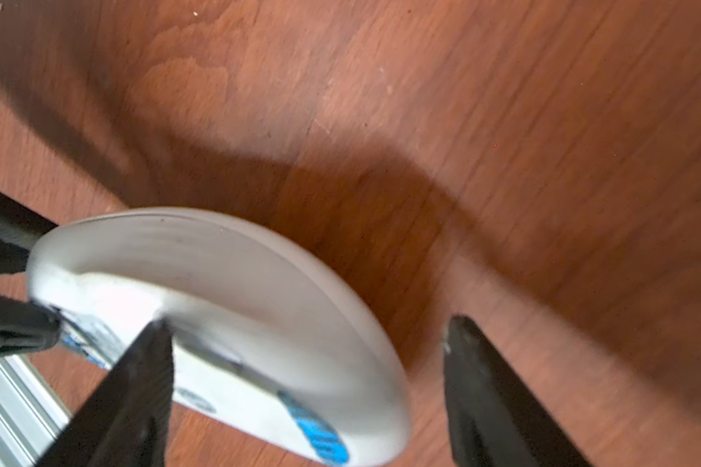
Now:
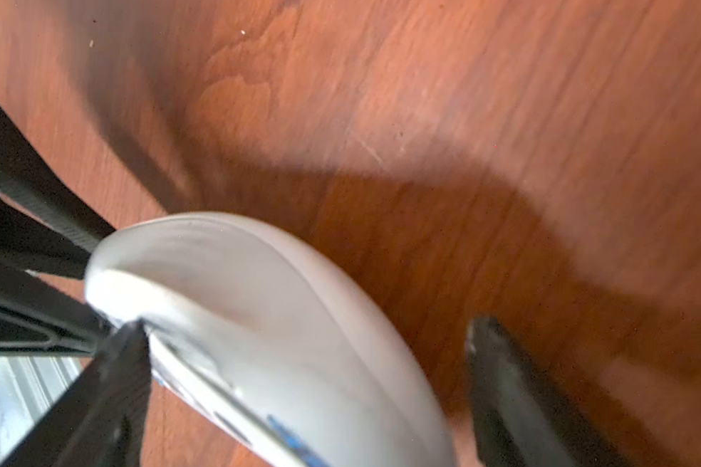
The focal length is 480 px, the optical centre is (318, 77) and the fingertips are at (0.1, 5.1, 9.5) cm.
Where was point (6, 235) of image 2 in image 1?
out of view
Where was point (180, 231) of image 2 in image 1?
[152, 228]
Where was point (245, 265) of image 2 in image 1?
[242, 262]
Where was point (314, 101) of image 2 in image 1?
[276, 88]
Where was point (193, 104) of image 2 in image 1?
[136, 82]
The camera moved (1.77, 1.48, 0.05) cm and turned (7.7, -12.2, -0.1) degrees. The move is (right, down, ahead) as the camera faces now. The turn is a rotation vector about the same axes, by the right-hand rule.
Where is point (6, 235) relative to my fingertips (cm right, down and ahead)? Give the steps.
Same point in image 1: out of view, so can't triangulate
Depth by eye ≈ 15.2 cm
Right of the camera ≈ -9.9 cm
Down from the camera ≈ 4.7 cm
Offset = (right, down, depth) − fingertips = (-9.9, 4.7, 15.2) − (0.1, 5.1, 9.5) = (-10.0, -0.4, 5.7) cm
Would the fingertips close on that exact spot? no
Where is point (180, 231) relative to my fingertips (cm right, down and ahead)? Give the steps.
Same point in image 1: (152, 228)
Lens distortion: small
Corrected for the turn = (152, 228) rotated by (-7.7, 12.2, 0.1) degrees = (254, 293)
Parallax in x = 254 − 180 = 74 px
Pixels from centre = 254 − 318 = -64 px
Depth = (focal length × move right − pixels from centre × move ahead) / parallax = (480 × 1.77 − (-64) × 0.05) / 74 = (849.6 − (-3.2)) / 74 = 852.8 / 74 = 11.5 cm
Right of the camera ≈ -3.3 cm
Down from the camera ≈ 3.5 cm
Offset = (right, down, depth) − fingertips = (-3.3, 3.5, 11.5) − (0.1, 5.1, 9.5) = (-3.4, -1.6, 2.0) cm
Would the fingertips close on that exact spot? no
